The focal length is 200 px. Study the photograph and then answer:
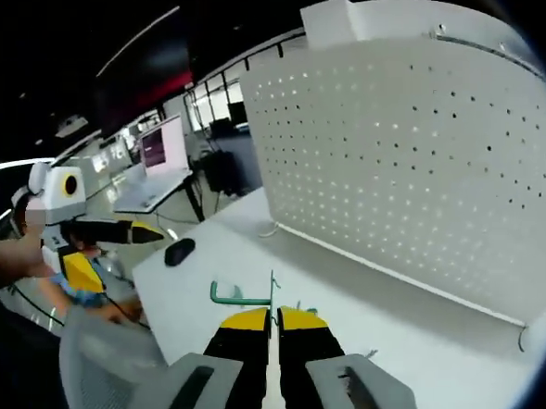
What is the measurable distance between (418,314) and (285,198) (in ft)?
1.152

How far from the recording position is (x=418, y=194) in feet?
0.689

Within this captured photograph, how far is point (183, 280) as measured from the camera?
389 mm

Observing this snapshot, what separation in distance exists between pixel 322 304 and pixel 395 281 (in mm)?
142

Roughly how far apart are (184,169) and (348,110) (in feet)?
2.163

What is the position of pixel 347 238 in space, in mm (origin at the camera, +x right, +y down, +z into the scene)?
(140, 62, 347)

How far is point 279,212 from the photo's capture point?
47.3cm

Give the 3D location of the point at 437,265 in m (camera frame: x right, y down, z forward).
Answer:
(0.259, 0.091, 0.218)

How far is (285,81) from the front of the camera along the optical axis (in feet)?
0.913

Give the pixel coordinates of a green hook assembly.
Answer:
[238, 301]

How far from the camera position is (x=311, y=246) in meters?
0.415

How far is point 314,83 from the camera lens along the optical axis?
245 millimetres

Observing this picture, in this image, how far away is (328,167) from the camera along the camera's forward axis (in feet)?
1.004

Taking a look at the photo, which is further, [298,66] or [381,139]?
[298,66]

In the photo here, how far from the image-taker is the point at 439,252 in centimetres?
20.8

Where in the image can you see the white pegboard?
(419, 163)

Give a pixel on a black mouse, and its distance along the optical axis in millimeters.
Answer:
(178, 252), 450 millimeters

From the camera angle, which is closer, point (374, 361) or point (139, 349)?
point (374, 361)

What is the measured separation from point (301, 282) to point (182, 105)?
6318mm

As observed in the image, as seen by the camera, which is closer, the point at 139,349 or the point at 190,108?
the point at 139,349
